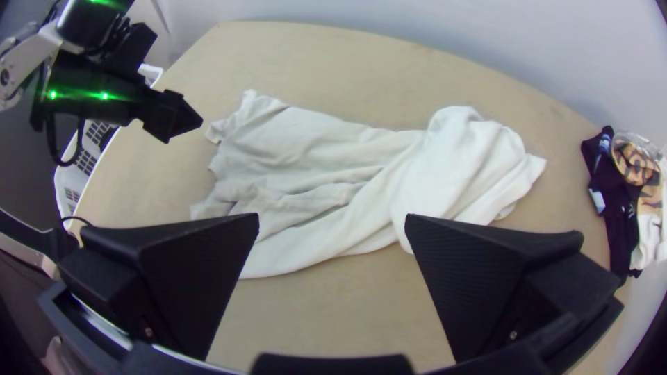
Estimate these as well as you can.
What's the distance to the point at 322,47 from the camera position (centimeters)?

43.3 cm

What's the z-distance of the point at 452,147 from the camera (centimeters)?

20.7 cm

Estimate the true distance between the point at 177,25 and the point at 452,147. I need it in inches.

39.4 in

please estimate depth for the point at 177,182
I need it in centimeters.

31.6 cm

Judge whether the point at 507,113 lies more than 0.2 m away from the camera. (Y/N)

Y

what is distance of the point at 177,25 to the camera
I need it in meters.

0.671 m

